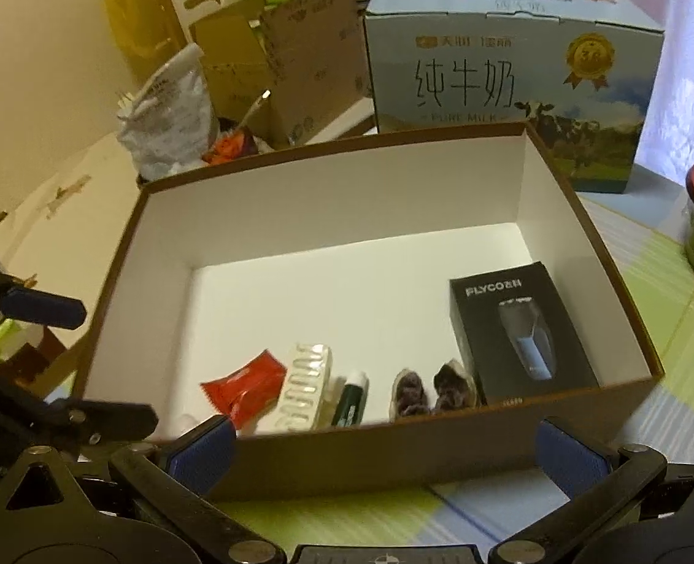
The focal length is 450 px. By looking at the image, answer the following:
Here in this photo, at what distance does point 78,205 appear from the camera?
1154 millimetres

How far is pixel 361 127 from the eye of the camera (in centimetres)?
129.4

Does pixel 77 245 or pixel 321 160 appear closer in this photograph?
pixel 321 160

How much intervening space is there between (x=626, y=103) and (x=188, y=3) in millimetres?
1227

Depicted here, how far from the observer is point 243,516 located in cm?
29.1

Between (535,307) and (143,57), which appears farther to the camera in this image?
(143,57)

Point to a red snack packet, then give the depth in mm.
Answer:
(243, 386), 335 mm

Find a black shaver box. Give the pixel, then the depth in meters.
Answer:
(516, 334), 0.300 meters

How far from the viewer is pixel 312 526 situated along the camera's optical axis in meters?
0.281

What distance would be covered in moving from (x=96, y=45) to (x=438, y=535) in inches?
64.00

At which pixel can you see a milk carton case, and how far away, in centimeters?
[510, 82], 37.1 centimeters

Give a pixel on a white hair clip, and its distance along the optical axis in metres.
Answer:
(305, 383), 0.307 metres

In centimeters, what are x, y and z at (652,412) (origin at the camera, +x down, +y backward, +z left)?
(9.8, -28.2, -23.3)

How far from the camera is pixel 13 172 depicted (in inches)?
47.49

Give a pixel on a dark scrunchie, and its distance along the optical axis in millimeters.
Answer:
[454,391], 293 millimeters

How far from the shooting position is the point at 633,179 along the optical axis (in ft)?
1.499

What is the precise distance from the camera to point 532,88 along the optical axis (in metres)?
0.370

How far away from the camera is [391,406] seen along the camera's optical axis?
303 millimetres

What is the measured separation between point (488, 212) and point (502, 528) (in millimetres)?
284

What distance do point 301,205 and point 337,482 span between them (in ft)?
0.795

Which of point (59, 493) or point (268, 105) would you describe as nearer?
point (59, 493)

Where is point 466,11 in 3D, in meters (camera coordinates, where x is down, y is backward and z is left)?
(-0.232, -0.330, -0.096)
